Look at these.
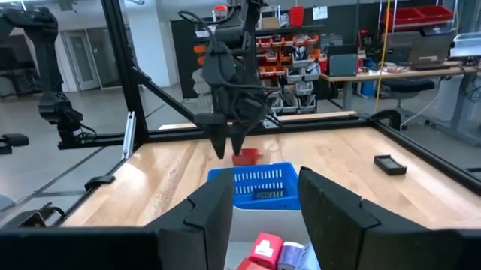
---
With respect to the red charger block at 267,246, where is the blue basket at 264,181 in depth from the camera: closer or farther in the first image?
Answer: farther
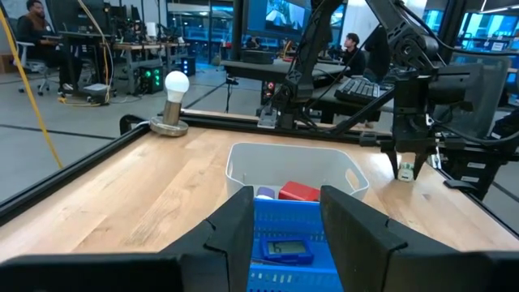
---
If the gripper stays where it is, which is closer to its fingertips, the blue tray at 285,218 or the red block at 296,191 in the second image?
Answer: blue tray
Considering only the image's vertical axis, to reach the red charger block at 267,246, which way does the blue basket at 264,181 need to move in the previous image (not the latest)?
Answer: down
